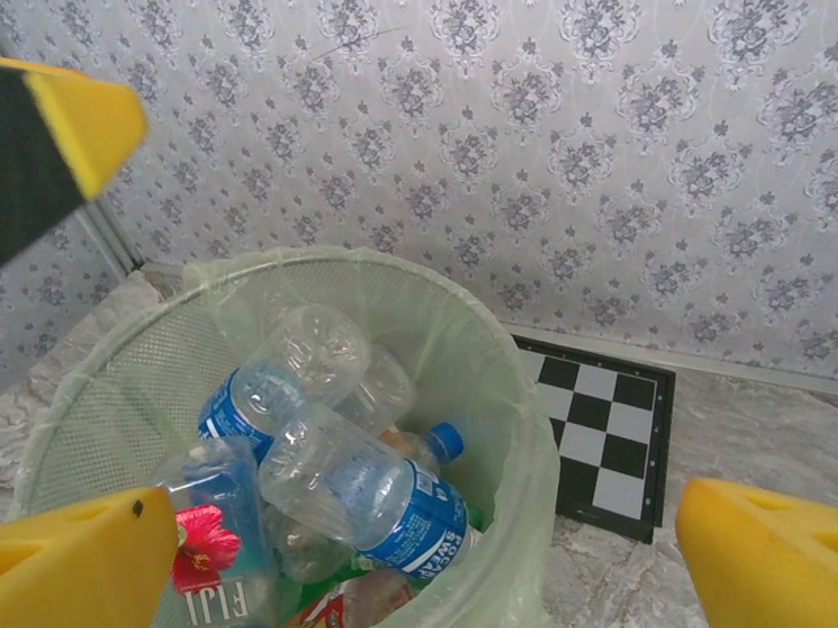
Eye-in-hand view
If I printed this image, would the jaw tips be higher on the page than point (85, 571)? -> yes
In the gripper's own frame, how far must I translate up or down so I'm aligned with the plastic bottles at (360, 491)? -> 14.8 centimeters down
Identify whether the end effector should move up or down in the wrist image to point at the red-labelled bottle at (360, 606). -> down
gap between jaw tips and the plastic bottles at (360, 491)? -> approximately 21.8 centimeters
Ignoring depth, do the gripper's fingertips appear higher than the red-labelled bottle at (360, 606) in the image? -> yes
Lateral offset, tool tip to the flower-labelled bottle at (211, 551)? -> 11.6 centimeters to the left
